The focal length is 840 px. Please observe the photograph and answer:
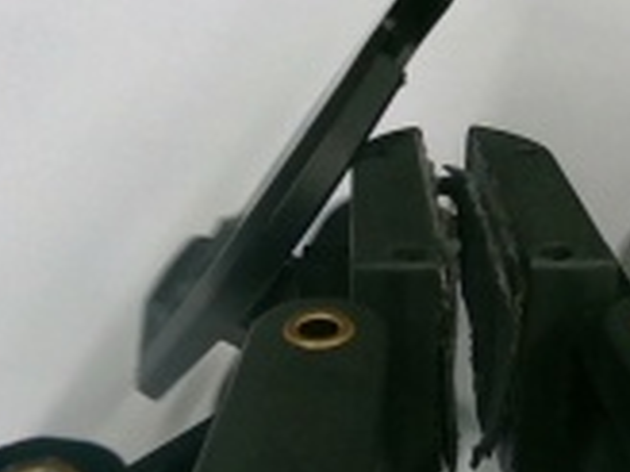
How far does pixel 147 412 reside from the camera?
23.7 cm

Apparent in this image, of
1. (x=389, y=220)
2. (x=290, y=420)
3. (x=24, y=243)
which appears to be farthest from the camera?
(x=24, y=243)

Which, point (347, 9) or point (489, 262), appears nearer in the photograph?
point (489, 262)

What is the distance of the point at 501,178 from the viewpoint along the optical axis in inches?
3.82

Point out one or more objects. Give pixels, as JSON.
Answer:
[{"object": "tilted lid", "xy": [339, 143]}]

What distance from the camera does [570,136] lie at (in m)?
0.309

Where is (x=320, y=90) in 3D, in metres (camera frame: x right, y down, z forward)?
(0.003, -0.054, 0.307)

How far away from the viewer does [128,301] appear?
254 mm

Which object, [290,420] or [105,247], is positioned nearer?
[290,420]

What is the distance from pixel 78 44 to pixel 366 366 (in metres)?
0.263

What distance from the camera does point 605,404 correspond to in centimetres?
7.4

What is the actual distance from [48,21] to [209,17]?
5.8 centimetres

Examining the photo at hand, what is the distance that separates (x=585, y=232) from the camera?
0.084 meters

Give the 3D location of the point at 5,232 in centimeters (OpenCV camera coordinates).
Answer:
(-9.3, -0.1, 26.2)

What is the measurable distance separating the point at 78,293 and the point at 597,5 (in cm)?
24.6

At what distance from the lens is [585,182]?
29.9cm

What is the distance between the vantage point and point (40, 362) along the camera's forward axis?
0.790 ft

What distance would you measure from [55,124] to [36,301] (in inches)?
2.60
